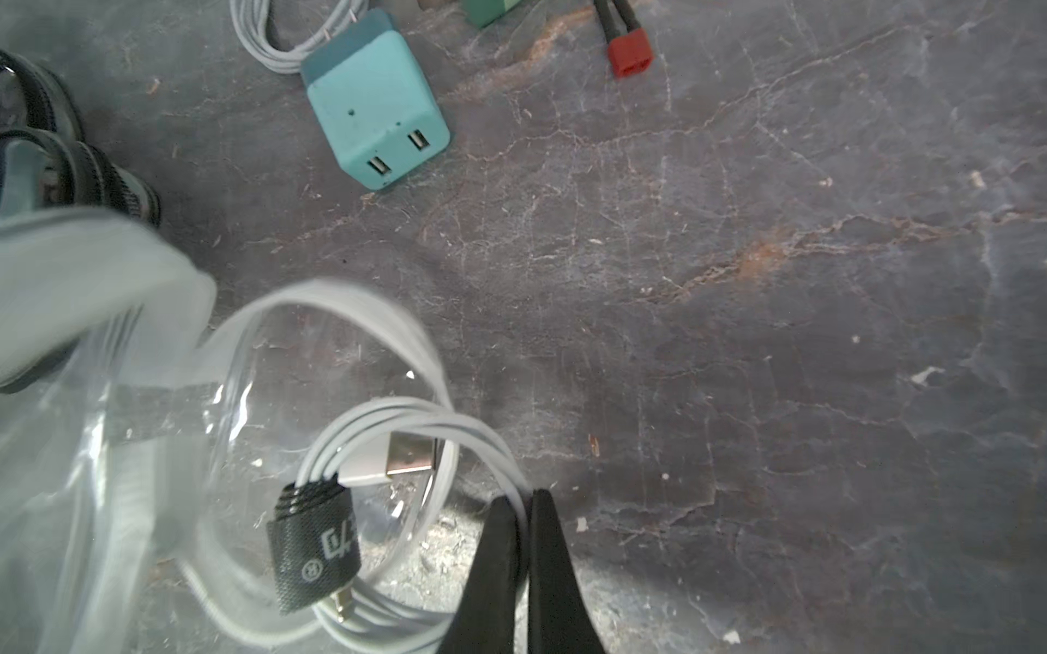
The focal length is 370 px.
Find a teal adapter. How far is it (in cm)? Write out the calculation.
Pixel: (372, 101)
Endpoints: (321, 126), (424, 75)
Span in the image = sqrt((424 - 321)**2 + (126 - 75)**2) = 115 px
Actual span ~ 4.1 cm
Distance = focal length * actual span / span in the image = 370 * 4.1 / 115 = 13.2 cm
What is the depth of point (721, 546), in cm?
11.7
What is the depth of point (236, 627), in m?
0.14
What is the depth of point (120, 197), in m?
0.16
